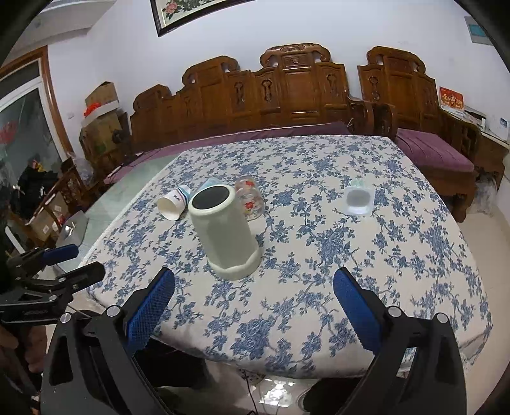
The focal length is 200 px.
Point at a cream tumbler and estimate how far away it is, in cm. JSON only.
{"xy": [229, 244], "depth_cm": 26.7}
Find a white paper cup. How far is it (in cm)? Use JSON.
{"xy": [172, 203], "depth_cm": 44.6}
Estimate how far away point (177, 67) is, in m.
1.294
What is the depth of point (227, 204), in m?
0.242
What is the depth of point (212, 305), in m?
0.276
